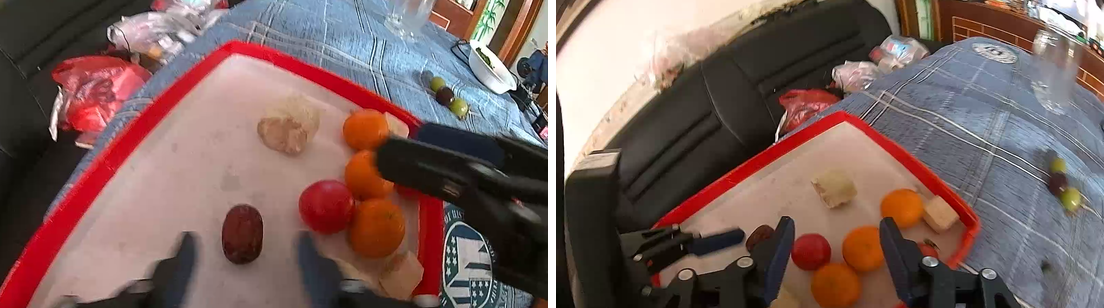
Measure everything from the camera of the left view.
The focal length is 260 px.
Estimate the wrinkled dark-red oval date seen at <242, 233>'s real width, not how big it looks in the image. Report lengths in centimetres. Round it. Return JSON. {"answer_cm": 2}
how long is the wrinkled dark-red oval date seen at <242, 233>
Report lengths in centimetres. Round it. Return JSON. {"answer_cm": 3}
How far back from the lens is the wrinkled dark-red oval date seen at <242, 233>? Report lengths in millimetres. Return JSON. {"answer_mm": 122}
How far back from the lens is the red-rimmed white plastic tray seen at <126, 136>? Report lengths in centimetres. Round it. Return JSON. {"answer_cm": 14}
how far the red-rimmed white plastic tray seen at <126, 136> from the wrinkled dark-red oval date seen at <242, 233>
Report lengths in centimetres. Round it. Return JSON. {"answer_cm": 9}
